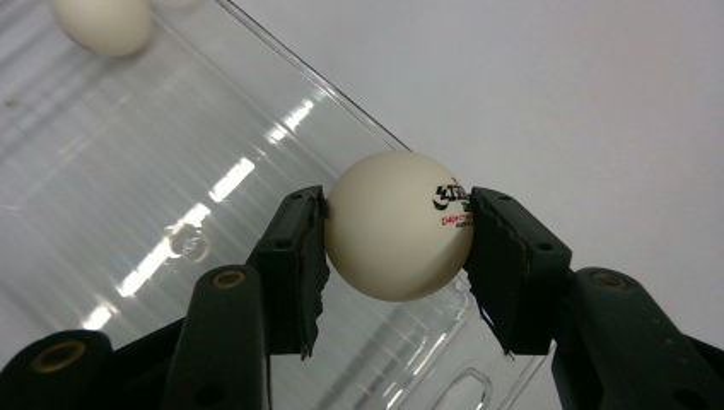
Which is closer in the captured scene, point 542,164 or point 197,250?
point 197,250

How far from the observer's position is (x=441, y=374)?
184mm

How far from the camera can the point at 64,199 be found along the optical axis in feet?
0.605

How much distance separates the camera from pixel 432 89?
21.1cm

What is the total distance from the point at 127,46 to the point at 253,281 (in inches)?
6.91

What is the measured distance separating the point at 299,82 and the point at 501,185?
0.409 ft

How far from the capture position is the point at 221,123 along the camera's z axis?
19.7cm

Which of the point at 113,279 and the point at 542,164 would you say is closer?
the point at 113,279

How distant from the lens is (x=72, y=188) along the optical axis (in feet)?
0.609

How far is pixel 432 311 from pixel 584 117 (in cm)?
14.4

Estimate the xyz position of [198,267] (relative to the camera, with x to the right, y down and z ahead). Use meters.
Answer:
(-0.081, 0.031, 0.183)

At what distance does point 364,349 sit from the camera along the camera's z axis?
18.2 centimetres

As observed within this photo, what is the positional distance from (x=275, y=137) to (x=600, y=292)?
0.168 meters

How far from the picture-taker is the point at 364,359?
0.181 meters

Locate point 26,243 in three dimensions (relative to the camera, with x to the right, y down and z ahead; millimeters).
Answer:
(-164, 19, 180)

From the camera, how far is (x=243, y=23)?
209mm

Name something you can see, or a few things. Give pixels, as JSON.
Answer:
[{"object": "white ping-pong ball", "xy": [398, 224]}, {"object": "clear plastic box", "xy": [128, 205]}]
